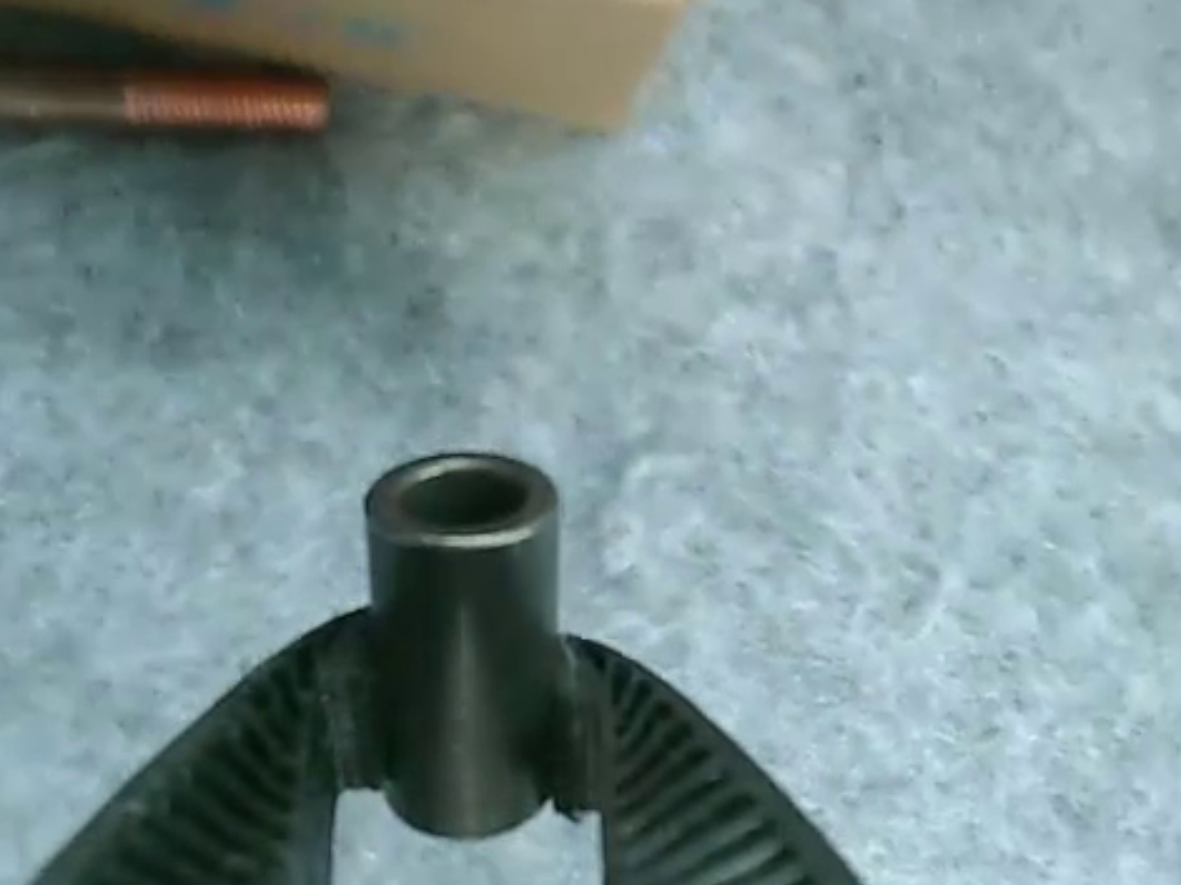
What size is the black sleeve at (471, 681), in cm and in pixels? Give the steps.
Actual size: about 3.8 cm
Edges: (458, 456), (481, 836)
Size in pixels = sqrt((481 - 458)^2 + (836 - 456)^2) = 381 px
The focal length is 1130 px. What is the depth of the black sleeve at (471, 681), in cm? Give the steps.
Depth = focal length * actual size / size in pixels = 1130 * 3.8 / 381 = 11.3 cm
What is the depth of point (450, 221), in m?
0.184
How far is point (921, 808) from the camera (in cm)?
18.6
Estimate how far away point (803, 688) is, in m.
0.185
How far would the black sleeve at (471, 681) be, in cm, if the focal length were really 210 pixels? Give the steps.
Depth = focal length * actual size / size in pixels = 210 * 3.8 / 381 = 2.1 cm
